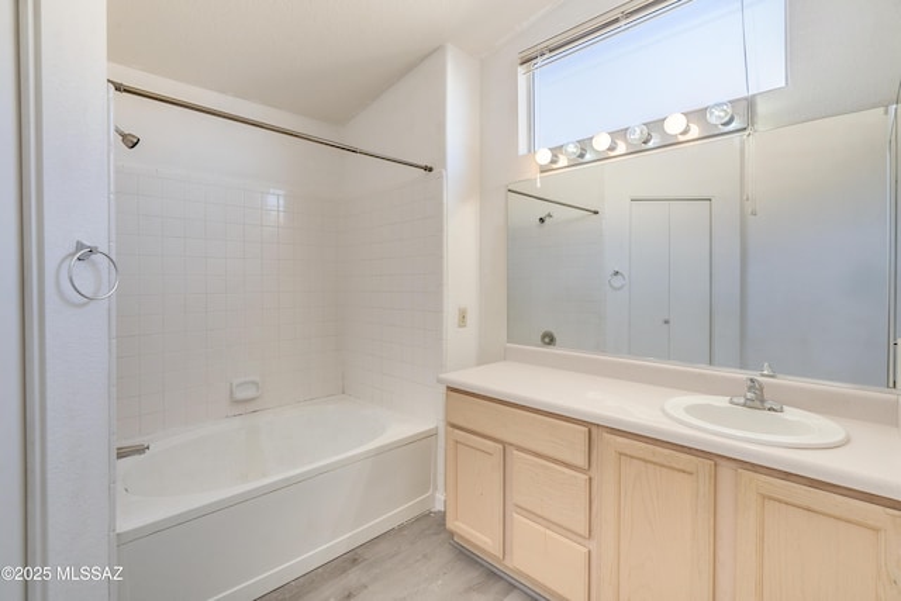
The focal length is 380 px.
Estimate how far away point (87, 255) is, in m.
1.04
